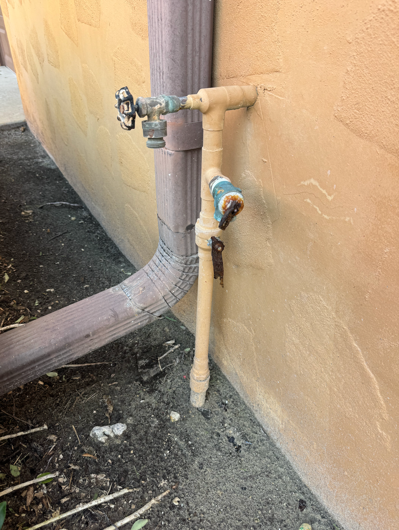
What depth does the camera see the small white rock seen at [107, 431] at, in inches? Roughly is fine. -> I'd say 40 inches.
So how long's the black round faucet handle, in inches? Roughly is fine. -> About 2 inches.
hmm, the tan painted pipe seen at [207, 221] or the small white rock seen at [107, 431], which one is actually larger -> The tan painted pipe.
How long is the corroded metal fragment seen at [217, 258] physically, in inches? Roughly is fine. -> Approximately 3 inches.
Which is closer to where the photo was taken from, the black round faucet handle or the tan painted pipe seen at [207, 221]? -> The black round faucet handle, I think.
